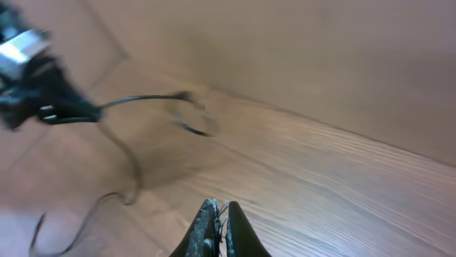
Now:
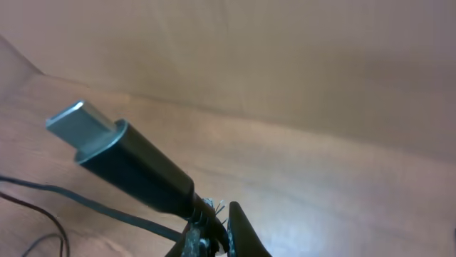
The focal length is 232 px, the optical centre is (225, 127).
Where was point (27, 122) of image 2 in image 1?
[117, 98]
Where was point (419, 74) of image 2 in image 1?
out of view
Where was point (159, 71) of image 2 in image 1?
[241, 64]
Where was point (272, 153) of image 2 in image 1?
[347, 161]
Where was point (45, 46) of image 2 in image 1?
[141, 33]
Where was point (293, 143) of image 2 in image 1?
[372, 153]
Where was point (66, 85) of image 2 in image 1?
[150, 69]
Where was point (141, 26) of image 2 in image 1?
[236, 21]
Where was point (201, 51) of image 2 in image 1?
[292, 50]
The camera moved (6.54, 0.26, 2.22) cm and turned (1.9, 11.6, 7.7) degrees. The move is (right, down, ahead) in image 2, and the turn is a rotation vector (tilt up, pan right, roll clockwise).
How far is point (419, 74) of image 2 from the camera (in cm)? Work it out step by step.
In image 1: out of view, so can't triangulate
Depth by eye ≈ 33.0 cm
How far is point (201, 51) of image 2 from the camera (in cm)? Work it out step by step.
In image 1: (292, 50)
Lens distortion: small
Without the rotation = (292, 50) rotated by (-1.9, -11.6, -7.7) degrees = (233, 56)
Shift in x = 233 − 201 = 32 px
Pixels from centre = 233 − 225 = 8 px
Depth = (focal length × move right − pixels from centre × move ahead) / shift = (232 × 6.54 − 8 × 2.22) / 32 = (1517.28 − 17.76) / 32 = 1499.52 / 32 = 46.9 cm
